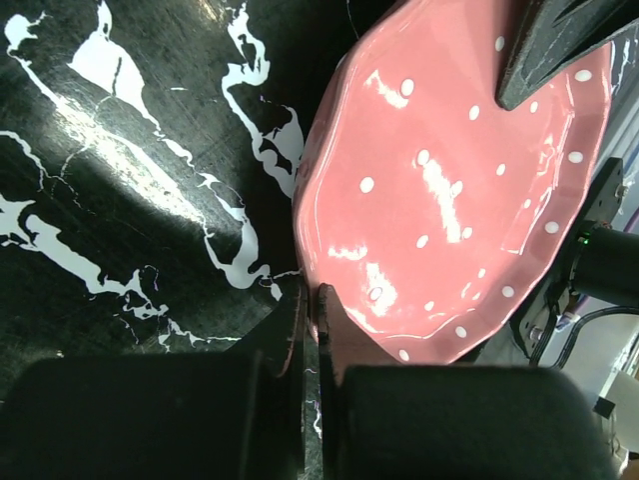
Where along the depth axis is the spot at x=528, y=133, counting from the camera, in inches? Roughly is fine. I'd say 8 in.
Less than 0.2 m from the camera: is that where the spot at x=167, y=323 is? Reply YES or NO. YES
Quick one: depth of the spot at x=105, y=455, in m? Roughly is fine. 0.03 m.
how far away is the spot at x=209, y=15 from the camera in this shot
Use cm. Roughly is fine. Roughly 12 cm from the viewpoint.
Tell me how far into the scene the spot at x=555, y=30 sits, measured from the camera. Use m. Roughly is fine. Looks like 0.16 m.
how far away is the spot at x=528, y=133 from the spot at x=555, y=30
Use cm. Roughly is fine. 6 cm or so.
